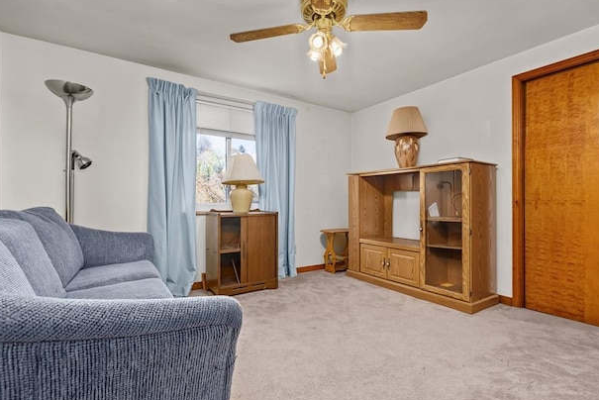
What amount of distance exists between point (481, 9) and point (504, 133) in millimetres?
1222

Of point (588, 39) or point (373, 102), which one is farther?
point (373, 102)

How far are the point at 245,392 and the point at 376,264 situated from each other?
2.33 metres

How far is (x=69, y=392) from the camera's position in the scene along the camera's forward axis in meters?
0.62

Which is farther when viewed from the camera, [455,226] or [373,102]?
[373,102]

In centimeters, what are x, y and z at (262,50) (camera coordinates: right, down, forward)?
(-33, -134, 271)

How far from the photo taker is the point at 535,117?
276 centimetres

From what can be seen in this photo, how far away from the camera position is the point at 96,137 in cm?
281

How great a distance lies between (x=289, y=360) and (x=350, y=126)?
12.0ft

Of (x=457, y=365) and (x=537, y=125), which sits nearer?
(x=457, y=365)

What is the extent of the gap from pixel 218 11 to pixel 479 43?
7.15 feet

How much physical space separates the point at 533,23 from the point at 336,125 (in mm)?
2512

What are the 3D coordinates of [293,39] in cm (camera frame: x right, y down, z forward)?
(-5, -135, 254)

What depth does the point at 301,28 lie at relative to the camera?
183 centimetres

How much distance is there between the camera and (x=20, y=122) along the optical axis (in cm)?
249

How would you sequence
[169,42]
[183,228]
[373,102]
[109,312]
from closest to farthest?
[109,312], [169,42], [183,228], [373,102]

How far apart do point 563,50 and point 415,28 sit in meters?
1.70

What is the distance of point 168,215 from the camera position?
307 cm

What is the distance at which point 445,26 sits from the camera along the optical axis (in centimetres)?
236

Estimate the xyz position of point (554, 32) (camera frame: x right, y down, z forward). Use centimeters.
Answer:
(206, -136, 248)

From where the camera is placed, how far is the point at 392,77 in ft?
11.0

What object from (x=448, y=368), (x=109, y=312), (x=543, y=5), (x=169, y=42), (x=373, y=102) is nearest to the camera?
(x=109, y=312)

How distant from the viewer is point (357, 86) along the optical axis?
3.60 metres
